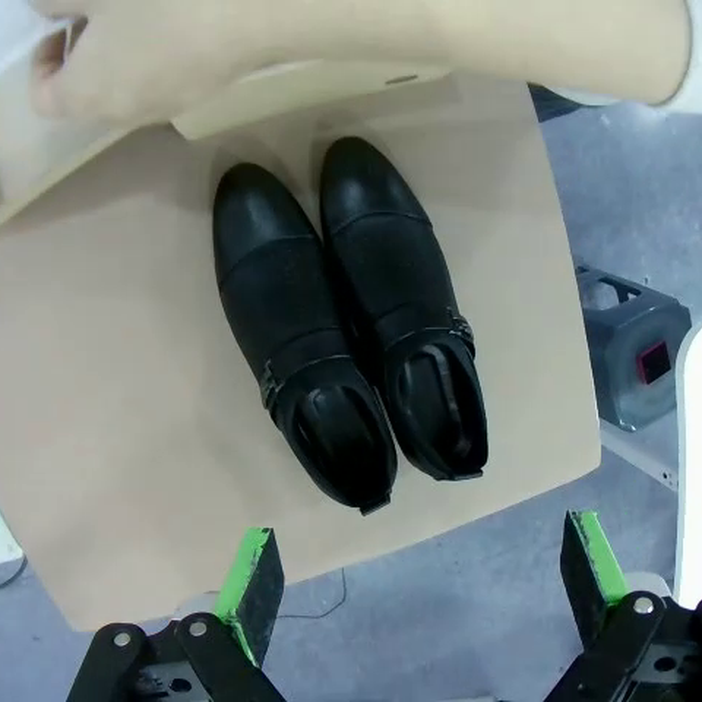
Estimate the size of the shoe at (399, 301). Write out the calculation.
Physical size ≈ 26.2 cm
Edges: (341, 141), (464, 479)
Size in the image = √((464 - 341)² + (479 - 141)²) = 360 px
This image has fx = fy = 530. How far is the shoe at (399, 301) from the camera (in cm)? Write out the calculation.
Depth = focal length · physical size / size in the image = 530 · 26.2 / 360 = 38.6 cm
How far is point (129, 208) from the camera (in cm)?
38.4
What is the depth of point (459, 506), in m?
0.468
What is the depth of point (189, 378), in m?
0.420
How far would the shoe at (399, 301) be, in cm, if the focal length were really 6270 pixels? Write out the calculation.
Depth = focal length · physical size / size in the image = 6270 · 26.2 / 360 = 456.3 cm
